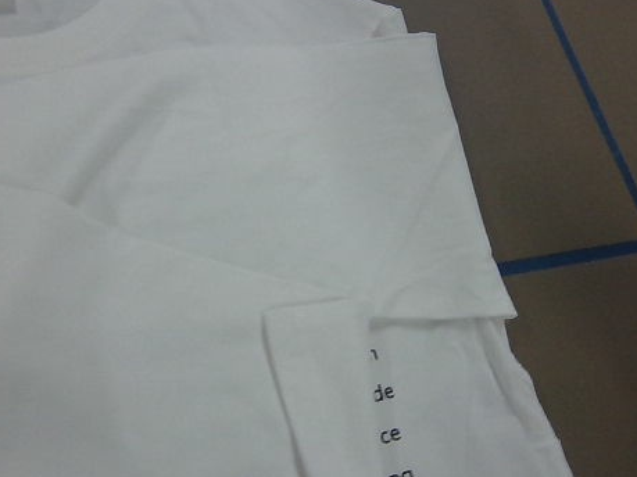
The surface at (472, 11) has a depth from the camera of 52.0 centimetres.
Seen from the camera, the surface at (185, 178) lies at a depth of 37.1 centimetres.
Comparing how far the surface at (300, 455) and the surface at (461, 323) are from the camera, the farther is the surface at (461, 323).
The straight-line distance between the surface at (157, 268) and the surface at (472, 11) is 34.1 centimetres.
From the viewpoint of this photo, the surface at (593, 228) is 46.8 centimetres away.
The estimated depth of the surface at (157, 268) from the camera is 34.1 centimetres.
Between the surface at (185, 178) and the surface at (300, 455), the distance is 16.5 centimetres.
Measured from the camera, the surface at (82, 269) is 32.7 centimetres away.
